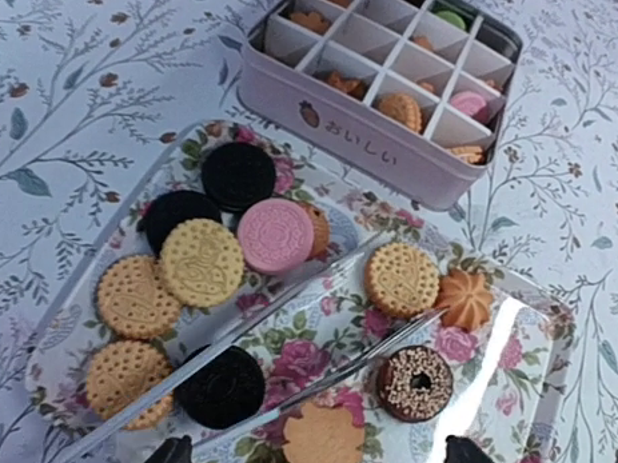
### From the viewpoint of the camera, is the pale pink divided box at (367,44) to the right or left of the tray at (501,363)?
Left

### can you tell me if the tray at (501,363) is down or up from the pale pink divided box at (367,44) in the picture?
Down

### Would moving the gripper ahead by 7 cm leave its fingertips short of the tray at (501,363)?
Yes

